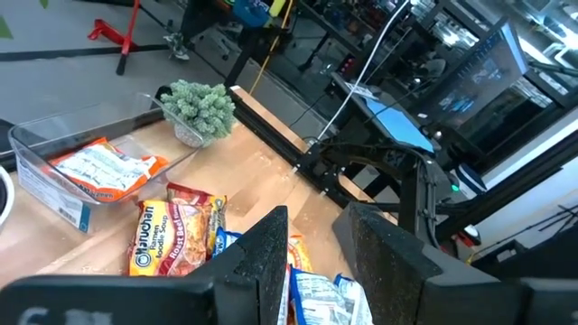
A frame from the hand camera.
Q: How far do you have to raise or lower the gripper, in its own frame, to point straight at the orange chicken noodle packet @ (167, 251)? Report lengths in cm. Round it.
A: Down by 21 centimetres.
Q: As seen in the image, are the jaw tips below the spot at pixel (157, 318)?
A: No.
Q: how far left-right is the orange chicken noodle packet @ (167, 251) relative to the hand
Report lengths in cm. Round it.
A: Left by 19 centimetres.
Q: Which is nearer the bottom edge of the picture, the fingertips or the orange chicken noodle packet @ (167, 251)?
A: The orange chicken noodle packet @ (167, 251).
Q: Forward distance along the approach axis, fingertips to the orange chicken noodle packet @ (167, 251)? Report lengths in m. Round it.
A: 0.26 metres.
